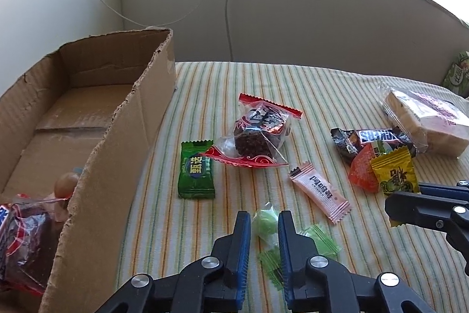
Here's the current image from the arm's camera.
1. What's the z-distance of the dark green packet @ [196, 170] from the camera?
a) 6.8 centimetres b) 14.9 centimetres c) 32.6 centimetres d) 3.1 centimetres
b
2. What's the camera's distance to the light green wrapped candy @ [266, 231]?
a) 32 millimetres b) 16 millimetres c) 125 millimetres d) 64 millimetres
c
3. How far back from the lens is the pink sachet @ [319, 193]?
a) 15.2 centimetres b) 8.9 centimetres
a
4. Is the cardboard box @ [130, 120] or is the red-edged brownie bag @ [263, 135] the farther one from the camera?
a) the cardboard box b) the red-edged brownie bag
b
